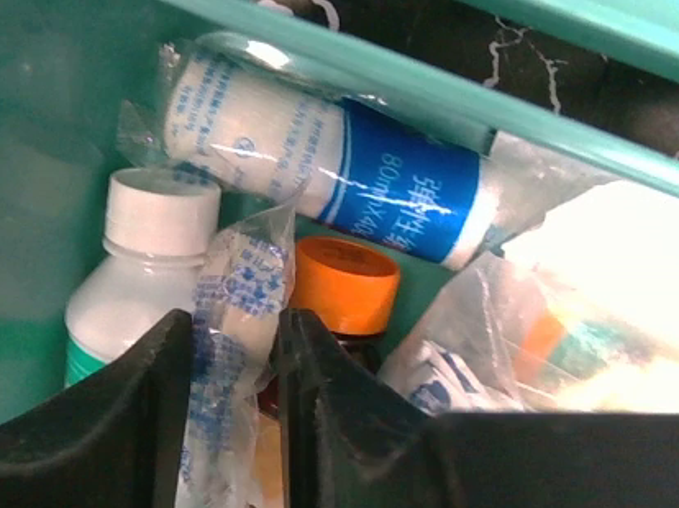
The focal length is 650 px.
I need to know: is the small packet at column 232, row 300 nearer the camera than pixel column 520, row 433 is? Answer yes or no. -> no
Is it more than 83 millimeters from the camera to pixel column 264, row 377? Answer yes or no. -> yes
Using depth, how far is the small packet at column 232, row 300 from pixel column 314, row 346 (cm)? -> about 4 centimeters
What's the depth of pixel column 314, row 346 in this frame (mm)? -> about 115 millimeters
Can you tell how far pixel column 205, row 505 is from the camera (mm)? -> about 155 millimeters
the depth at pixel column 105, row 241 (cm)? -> about 16 centimeters
